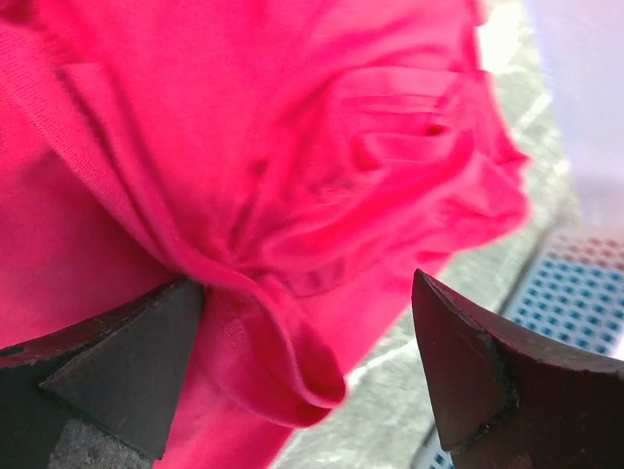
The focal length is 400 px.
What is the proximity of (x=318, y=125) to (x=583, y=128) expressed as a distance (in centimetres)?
28.8

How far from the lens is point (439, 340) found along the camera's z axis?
0.111m

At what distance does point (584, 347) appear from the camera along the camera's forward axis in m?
0.302

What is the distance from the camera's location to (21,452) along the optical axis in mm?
65

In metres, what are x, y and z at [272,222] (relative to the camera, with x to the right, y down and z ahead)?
(-0.016, -0.005, 0.163)

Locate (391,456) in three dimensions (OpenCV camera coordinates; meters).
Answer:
(0.064, 0.180, 0.319)

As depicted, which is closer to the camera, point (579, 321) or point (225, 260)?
point (225, 260)

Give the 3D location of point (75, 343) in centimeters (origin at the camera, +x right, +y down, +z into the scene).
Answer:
(-4.8, 2.2, 8.0)

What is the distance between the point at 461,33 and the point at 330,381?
18.4cm

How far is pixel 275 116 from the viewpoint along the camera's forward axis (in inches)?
6.14

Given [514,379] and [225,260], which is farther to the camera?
[225,260]

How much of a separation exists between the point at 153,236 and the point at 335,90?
3.54 inches

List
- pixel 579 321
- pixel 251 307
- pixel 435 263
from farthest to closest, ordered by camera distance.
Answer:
pixel 579 321
pixel 435 263
pixel 251 307

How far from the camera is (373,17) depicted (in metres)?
0.163

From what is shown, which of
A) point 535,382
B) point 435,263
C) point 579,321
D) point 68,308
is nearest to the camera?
point 535,382

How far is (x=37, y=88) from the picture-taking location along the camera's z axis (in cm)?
10.9

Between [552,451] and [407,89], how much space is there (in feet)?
0.529

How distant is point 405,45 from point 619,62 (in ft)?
0.616

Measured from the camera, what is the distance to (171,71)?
0.428 feet

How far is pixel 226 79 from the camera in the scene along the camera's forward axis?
0.464 feet

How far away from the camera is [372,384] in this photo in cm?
27.3

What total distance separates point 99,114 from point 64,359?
0.249ft

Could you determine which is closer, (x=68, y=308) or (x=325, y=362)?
(x=68, y=308)
